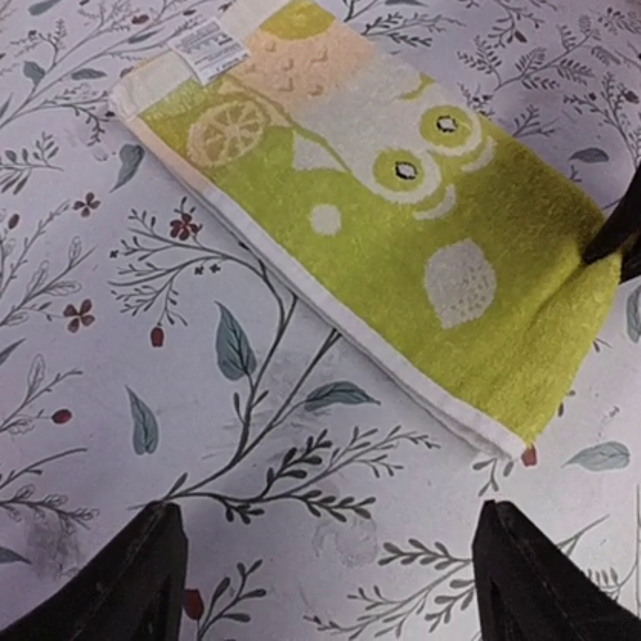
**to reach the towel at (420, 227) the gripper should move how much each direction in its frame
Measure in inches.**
1.4 inches to the right, then 0.4 inches up, then 5.3 inches forward

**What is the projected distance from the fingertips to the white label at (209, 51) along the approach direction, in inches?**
around 8.0 inches

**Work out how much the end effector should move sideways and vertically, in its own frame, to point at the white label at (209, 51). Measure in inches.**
2.4 inches to the left, then 3.1 inches up

